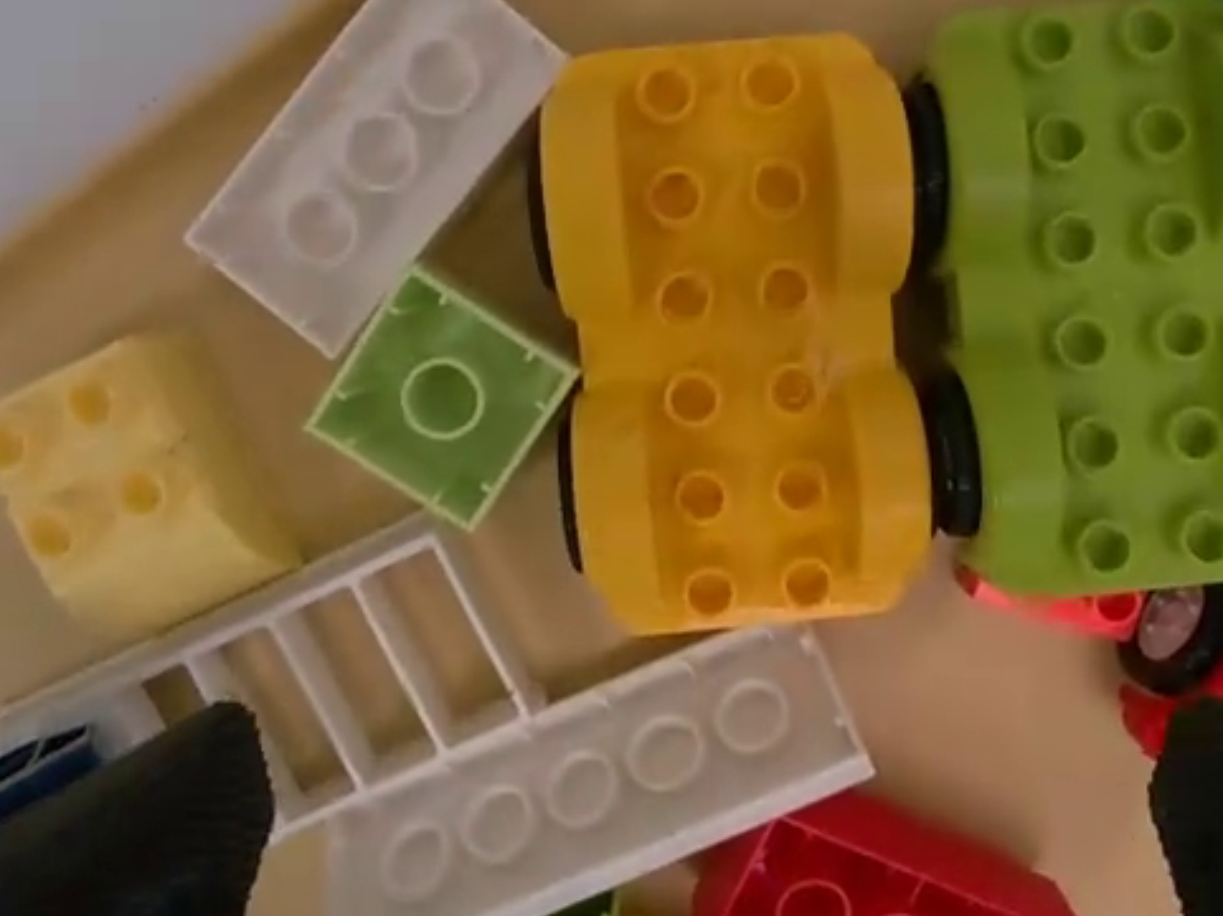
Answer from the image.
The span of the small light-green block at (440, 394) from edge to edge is 3 cm.
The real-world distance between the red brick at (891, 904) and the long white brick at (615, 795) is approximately 5 cm.
